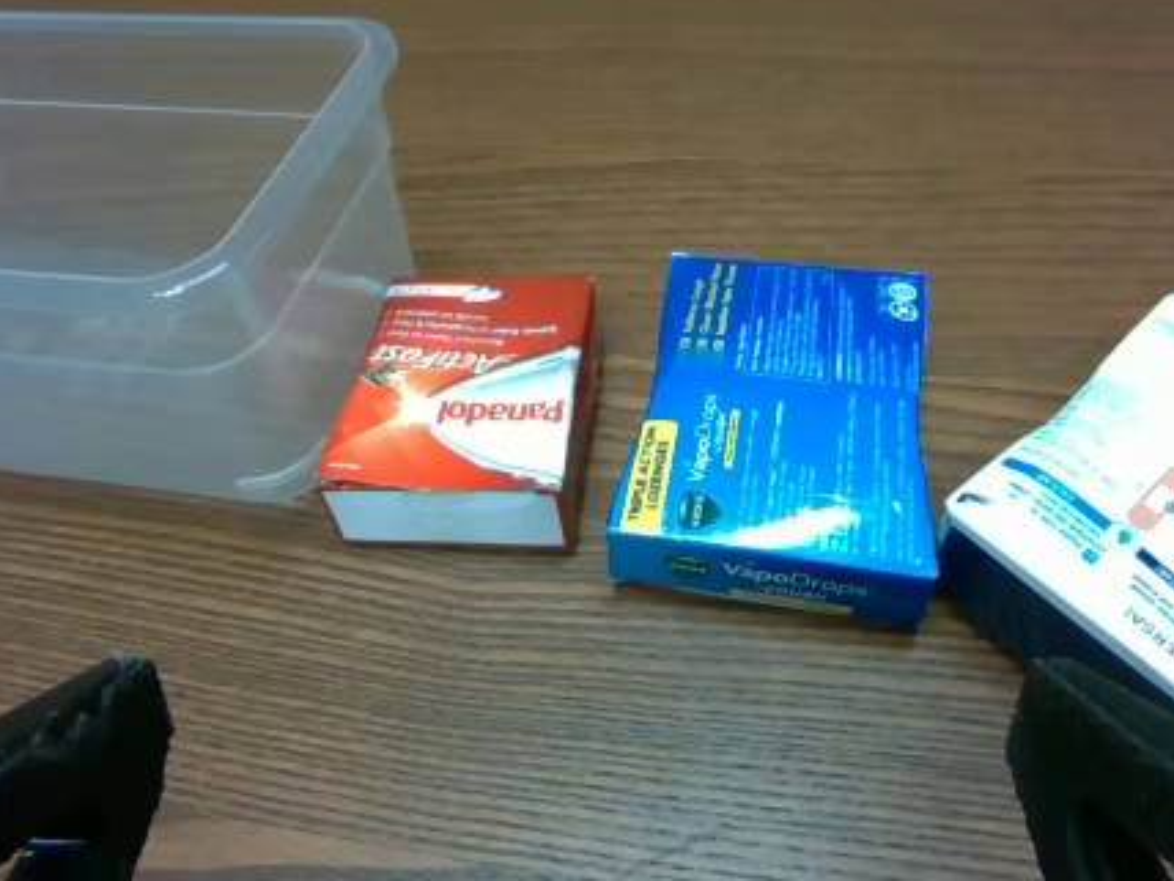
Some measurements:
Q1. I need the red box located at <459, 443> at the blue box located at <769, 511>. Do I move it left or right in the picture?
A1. right

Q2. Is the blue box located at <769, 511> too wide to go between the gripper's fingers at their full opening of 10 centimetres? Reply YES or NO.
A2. NO

